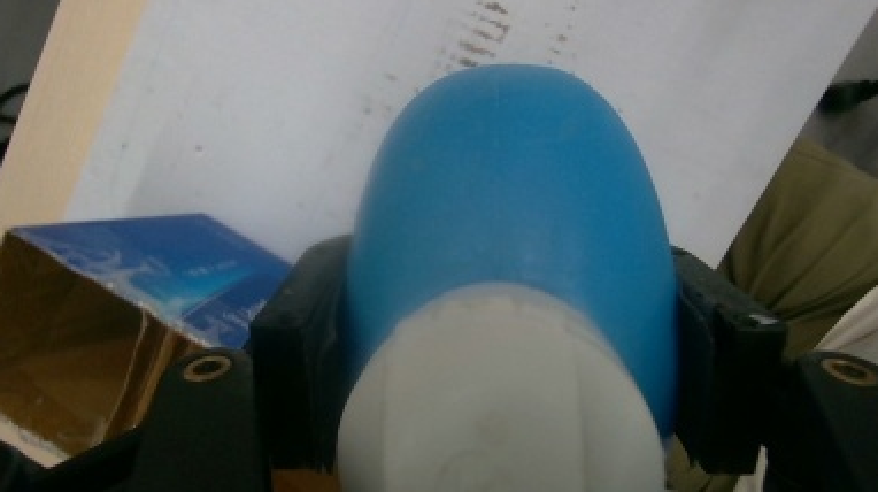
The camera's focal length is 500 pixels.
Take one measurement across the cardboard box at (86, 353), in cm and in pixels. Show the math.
Real size: about 15.4 cm
Opposite edges: (37, 437), (167, 217)
Apparent size = sqrt((167 - 37)^2 + (437 - 217)^2) = 256 px
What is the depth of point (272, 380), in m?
0.072
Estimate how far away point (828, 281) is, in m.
0.475
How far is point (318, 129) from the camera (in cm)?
40.0
